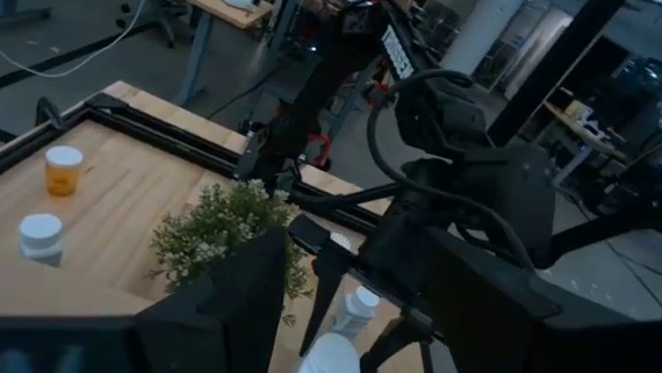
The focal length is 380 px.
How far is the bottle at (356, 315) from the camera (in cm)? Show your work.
Physical size ≈ 5.1 cm
Opposite edges: (340, 301), (365, 323)
Size in pixels = √((365 − 340)² + (323 − 301)²) = 33 px
Distance from the camera = focal length × physical size ÷ size in pixels = 380 × 5.1 ÷ 33 = 58.7 cm
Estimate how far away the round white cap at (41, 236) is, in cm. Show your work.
Physical size ≈ 4.0 cm
Opposite edges: (41, 214), (41, 248)
Size in pixels = 248 − 214 = 34 px
Distance from the camera = focal length × physical size ÷ size in pixels = 380 × 4.0 ÷ 34 = 44.7 cm
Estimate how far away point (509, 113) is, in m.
0.685
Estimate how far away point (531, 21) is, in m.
5.166
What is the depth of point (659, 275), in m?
3.987
